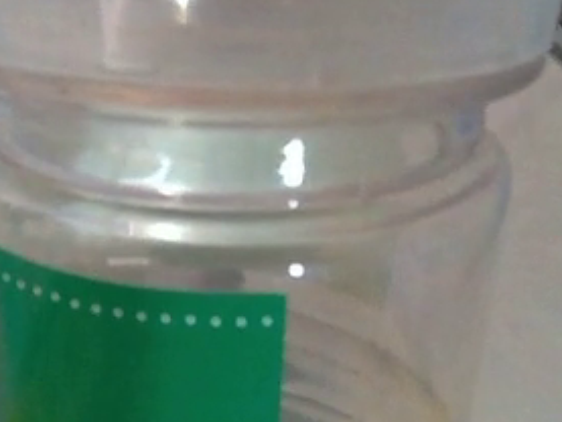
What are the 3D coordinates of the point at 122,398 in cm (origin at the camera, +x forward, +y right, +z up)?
(7.0, -1.4, -1.7)

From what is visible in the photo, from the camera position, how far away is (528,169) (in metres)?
0.52

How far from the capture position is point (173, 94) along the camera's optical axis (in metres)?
0.08

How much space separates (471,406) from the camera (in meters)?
0.42

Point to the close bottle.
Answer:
(209,256)

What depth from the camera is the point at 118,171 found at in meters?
0.08

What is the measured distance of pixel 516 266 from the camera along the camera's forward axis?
480mm

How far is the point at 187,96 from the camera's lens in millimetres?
79

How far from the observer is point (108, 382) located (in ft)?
0.23

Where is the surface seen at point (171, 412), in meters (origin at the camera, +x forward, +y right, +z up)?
(0.071, -0.010, -0.018)

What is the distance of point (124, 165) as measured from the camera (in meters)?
0.08
